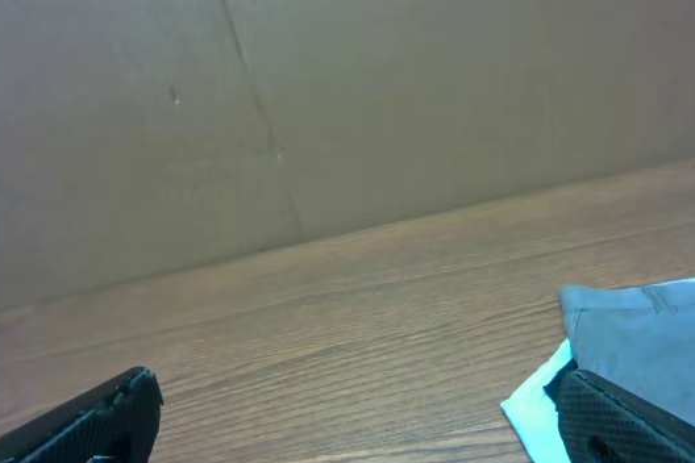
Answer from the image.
Query: Would the gripper still be short of the grey cloth at pixel (x=679, y=340) after advancing 0.4 m in the direction it points? (yes/no)
Result: No
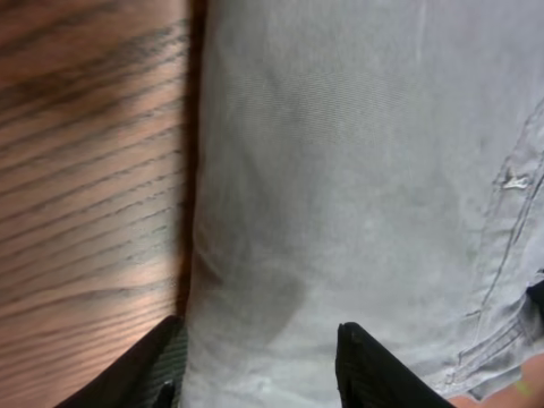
Query: Would the gripper still be short of the grey cloth at pixel (x=413, y=139) after advancing 0.04 m in the direction it points? (yes/no)
Result: Yes
